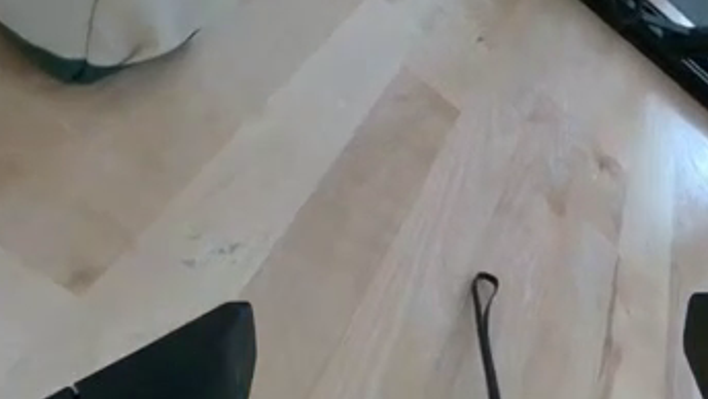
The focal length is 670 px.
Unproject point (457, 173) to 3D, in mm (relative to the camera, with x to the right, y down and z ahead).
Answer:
(62, -15, 394)

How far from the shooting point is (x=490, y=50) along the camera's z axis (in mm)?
494

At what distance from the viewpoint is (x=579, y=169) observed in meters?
0.464

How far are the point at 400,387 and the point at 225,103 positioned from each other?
0.160m

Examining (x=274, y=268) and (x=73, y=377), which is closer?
(x=73, y=377)

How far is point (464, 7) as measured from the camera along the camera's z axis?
0.508m

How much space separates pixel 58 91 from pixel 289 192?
0.354 ft

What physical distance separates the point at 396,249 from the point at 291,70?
117 millimetres

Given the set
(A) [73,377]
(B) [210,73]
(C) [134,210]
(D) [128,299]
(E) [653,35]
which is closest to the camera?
(A) [73,377]

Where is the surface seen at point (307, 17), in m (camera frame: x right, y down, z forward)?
(-0.027, -0.110, 0.406)

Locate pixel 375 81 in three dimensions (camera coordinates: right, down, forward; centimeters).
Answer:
(1.4, -7.1, 40.4)

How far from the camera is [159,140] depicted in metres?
0.304

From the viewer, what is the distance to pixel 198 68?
1.112ft

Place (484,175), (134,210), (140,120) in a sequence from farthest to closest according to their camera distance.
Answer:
(484,175)
(140,120)
(134,210)

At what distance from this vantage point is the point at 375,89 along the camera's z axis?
399mm

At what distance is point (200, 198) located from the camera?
0.975 feet

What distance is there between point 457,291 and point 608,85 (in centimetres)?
31.0

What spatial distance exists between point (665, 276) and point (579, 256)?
0.271 ft

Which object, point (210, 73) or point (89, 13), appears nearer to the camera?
point (89, 13)

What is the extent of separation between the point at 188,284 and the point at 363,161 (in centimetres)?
12.5

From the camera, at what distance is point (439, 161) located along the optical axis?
391 mm

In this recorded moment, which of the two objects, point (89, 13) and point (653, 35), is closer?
point (89, 13)

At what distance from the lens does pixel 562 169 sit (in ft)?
1.486
